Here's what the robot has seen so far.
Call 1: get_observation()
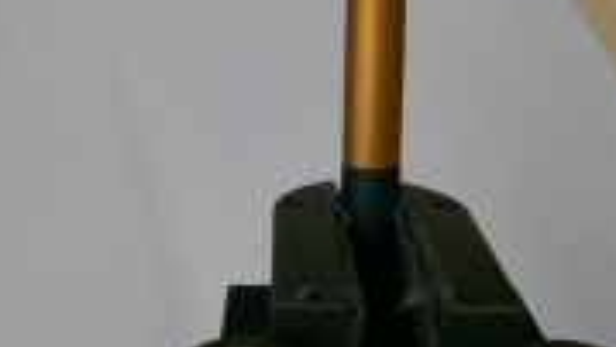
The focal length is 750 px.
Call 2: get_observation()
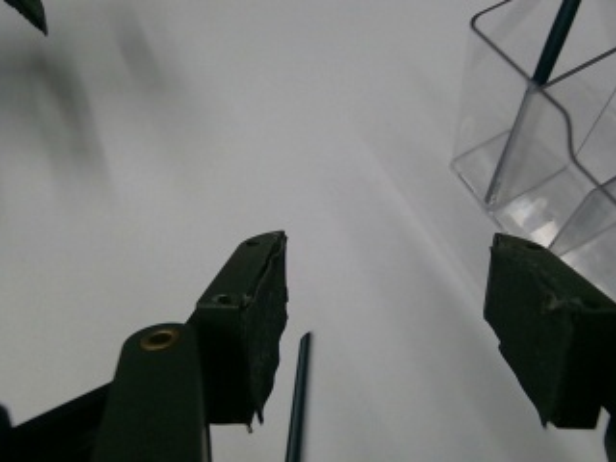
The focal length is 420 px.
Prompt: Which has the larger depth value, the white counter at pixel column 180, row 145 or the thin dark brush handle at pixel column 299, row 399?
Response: The white counter.

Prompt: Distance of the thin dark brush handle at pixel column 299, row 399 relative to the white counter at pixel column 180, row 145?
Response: 201 mm.

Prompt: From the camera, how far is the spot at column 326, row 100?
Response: 303 mm.

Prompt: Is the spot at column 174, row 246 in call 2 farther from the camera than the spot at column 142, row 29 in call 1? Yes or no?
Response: No.

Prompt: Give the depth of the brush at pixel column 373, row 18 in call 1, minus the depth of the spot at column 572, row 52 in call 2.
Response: -192 mm.

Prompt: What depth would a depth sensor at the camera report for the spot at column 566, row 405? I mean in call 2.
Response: 66 mm.

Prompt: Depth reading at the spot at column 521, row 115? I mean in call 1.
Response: 302 mm.

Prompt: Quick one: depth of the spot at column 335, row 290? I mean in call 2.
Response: 237 mm.

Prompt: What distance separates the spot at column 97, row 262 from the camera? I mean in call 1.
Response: 284 mm.

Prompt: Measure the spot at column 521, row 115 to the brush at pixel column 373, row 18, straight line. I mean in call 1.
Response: 227 mm.

